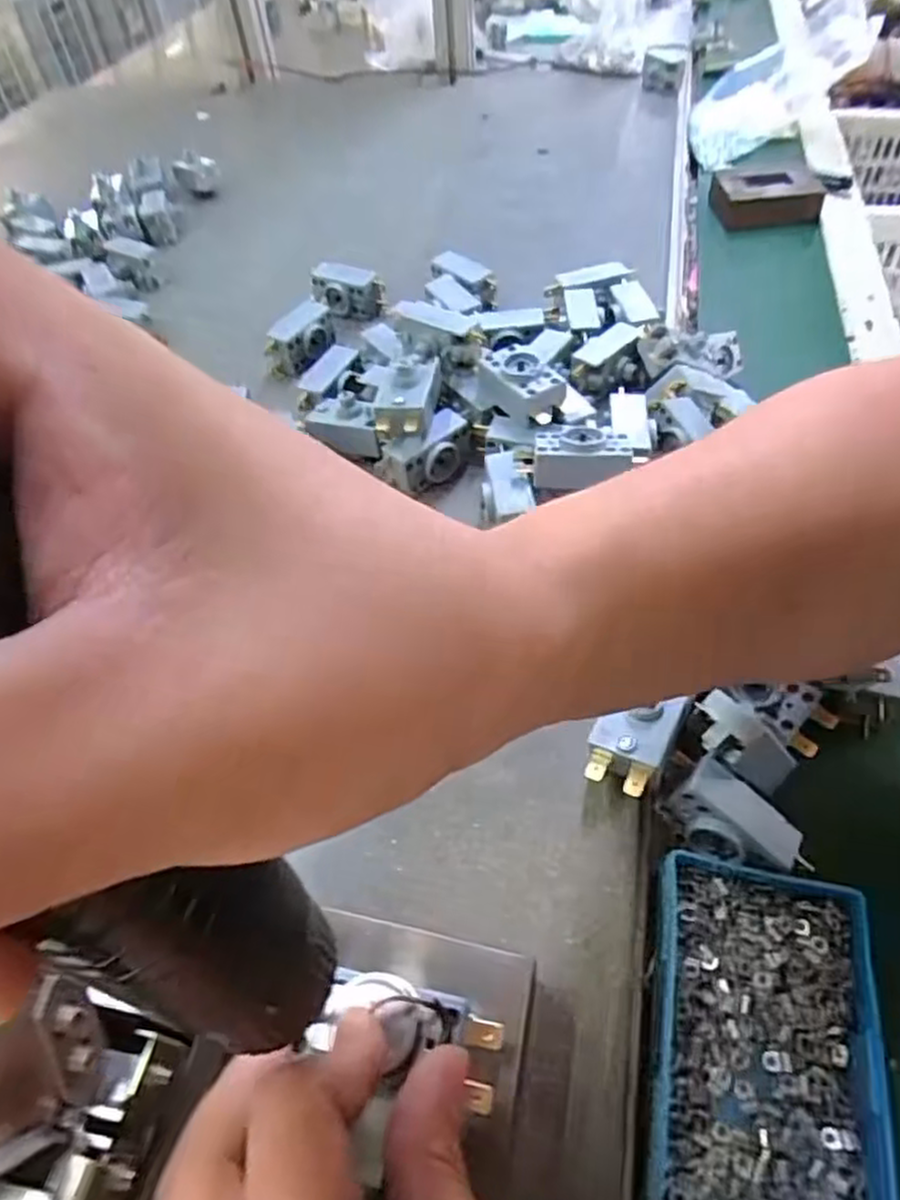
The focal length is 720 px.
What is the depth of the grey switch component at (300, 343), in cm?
47.8
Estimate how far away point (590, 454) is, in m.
0.346
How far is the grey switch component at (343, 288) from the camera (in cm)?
51.0
